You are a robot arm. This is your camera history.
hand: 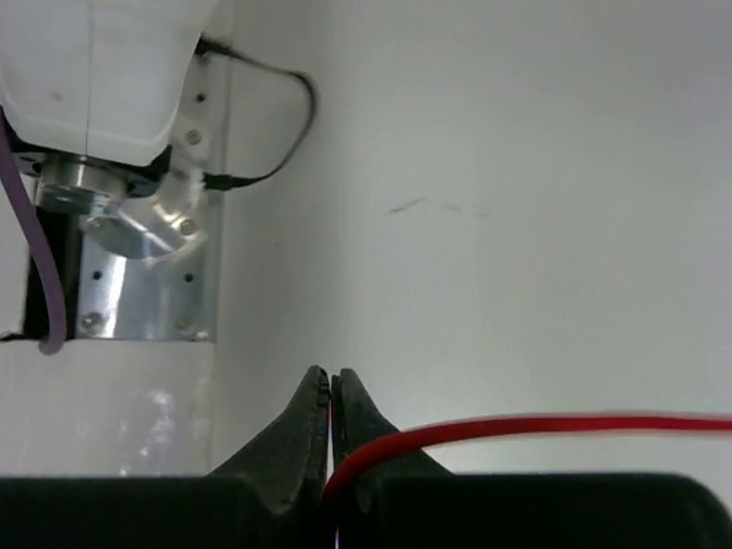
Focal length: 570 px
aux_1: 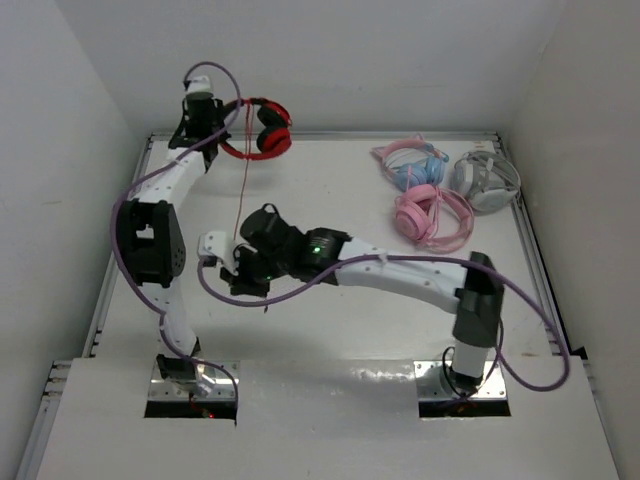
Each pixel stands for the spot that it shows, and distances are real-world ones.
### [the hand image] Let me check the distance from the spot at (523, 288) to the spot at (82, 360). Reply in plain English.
roughly 11.3 inches

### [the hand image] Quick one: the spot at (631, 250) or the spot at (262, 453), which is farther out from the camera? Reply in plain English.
Farther: the spot at (631, 250)

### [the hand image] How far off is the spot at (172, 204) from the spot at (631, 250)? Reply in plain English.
About 11.5 inches, straight-line.

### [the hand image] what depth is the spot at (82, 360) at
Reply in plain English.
Its depth is about 13.9 inches.

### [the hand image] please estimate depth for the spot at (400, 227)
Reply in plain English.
That's 14.7 inches.

